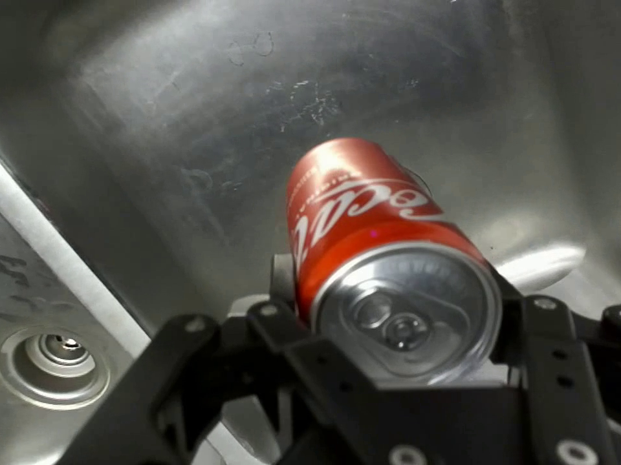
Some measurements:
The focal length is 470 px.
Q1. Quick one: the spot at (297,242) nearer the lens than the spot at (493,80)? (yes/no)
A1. Yes.

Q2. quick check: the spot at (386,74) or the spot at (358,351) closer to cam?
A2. The spot at (358,351).

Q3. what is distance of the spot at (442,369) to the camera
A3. 14.1cm.

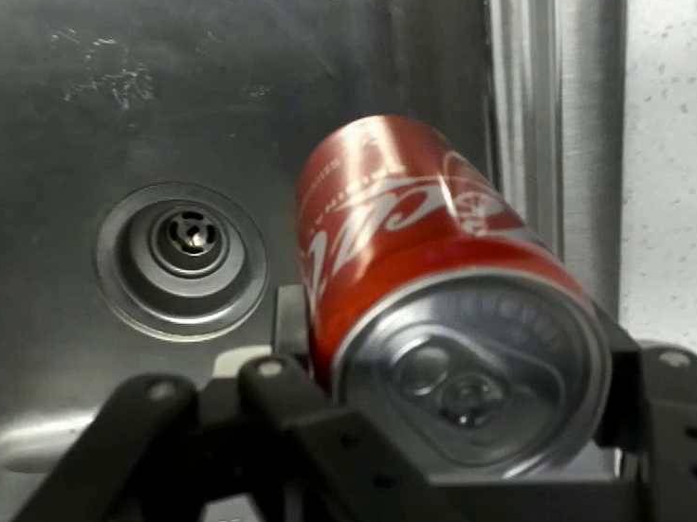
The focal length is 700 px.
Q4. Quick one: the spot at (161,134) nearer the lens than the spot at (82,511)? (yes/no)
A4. No.

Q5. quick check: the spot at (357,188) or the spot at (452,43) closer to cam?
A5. The spot at (357,188).

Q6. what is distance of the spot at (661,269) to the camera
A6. 31.9cm.

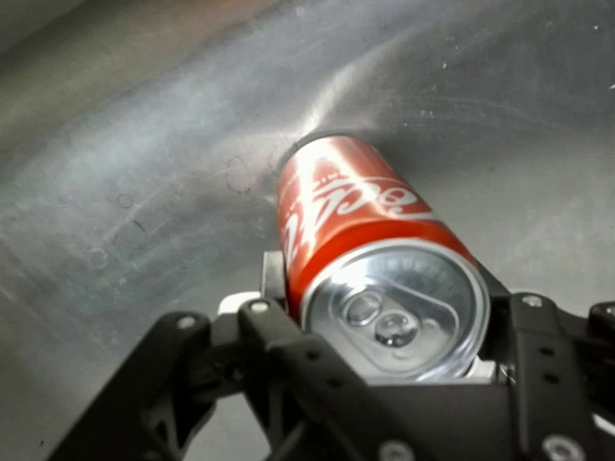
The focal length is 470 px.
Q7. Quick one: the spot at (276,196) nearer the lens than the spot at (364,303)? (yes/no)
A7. No.

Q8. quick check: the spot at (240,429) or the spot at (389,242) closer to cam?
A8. The spot at (389,242).

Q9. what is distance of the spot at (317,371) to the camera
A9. 9.3cm.

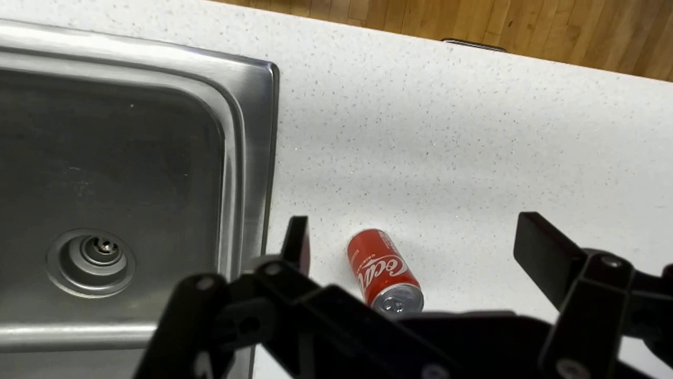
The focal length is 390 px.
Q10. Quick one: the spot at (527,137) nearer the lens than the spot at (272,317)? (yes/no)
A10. No.

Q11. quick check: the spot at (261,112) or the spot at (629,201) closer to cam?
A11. The spot at (261,112).

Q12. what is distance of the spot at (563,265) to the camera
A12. 12.8cm.

